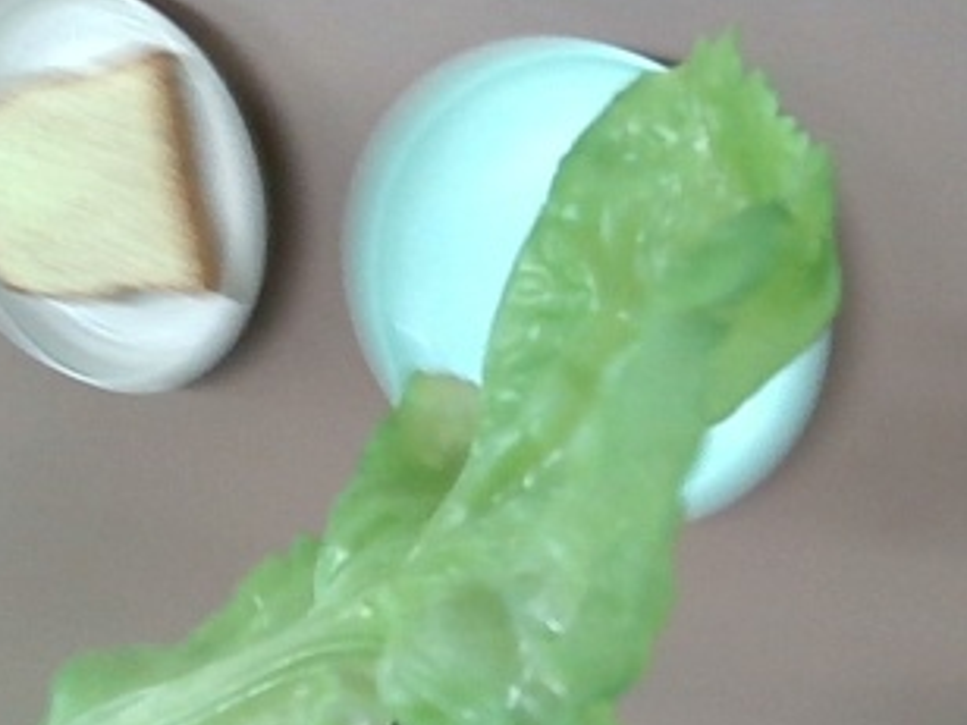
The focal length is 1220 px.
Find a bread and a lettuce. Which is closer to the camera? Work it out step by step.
Bread: pixel (76, 193), depth ≈ 57.4 cm
Lettuce: pixel (481, 601), depth ≈ 15.3 cm
Depths: 15.3 < 57.4
Closer: lettuce
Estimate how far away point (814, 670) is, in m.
0.52
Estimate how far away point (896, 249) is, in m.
0.45
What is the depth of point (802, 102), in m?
0.45
